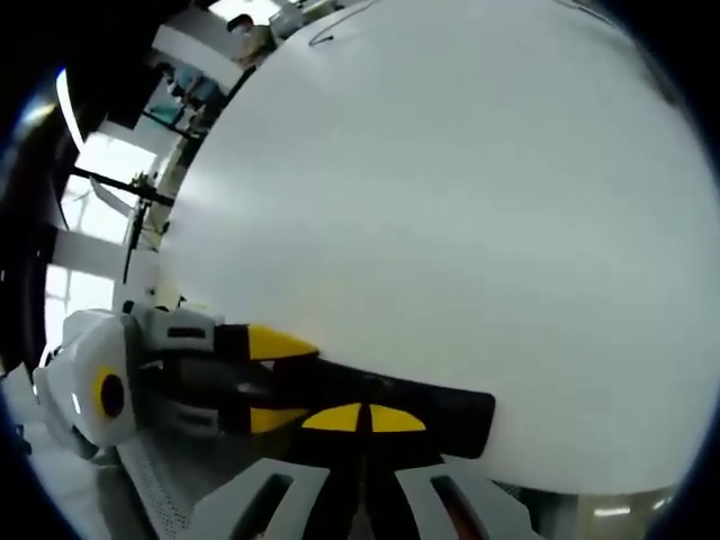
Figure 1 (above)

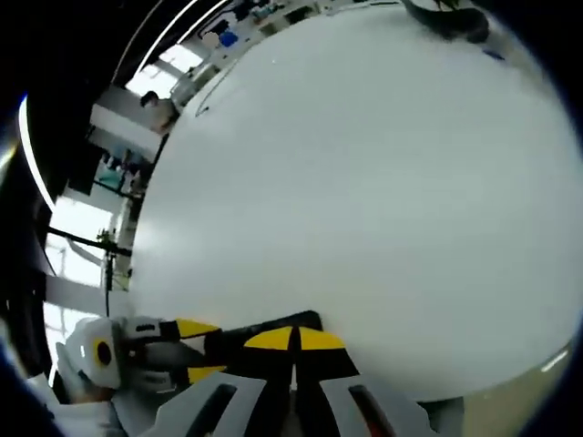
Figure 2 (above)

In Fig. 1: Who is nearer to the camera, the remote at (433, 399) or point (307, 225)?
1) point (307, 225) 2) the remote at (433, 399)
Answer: 2
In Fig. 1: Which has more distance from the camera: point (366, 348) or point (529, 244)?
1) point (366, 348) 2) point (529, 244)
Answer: 1
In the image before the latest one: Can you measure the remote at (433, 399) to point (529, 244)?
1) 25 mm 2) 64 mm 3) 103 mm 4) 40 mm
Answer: 3
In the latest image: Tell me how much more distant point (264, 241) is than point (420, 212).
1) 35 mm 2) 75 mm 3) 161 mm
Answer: 2
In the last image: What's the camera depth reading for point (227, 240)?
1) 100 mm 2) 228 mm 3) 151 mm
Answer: 2
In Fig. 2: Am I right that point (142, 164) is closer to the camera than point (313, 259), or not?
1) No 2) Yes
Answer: 1
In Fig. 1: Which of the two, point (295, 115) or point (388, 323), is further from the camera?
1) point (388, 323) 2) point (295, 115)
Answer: 2
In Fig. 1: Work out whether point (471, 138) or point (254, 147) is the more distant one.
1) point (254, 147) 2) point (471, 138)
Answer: 1
